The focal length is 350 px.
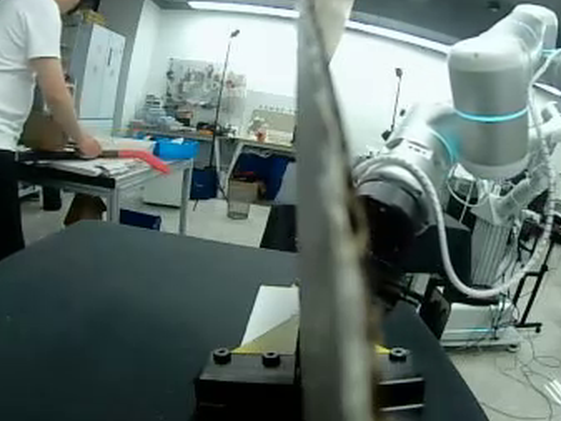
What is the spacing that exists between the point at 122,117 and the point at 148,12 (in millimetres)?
1410

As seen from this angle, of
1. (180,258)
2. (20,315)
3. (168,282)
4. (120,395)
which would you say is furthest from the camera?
(180,258)

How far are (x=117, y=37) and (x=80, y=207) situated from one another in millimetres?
2607

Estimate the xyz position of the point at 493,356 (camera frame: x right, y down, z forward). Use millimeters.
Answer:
(1130, 812, 1523)

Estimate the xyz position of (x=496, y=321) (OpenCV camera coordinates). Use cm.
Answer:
(109.6, 59.0, 149.0)

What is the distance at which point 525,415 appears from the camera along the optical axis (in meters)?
1.054

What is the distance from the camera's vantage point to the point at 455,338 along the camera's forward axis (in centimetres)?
149.8

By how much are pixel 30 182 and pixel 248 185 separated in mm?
2695

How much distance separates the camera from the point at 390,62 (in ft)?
13.993

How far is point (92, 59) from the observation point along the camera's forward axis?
303.9cm

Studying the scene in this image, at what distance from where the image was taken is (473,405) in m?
0.307

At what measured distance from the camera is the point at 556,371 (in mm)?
1320

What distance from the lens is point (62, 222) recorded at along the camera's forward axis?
8.399 feet

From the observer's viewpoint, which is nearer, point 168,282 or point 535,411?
point 168,282

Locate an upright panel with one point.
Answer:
(335, 285)

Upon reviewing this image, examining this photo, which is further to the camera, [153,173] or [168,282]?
[153,173]

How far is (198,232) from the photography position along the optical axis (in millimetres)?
3003

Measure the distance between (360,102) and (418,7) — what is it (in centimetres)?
151.6
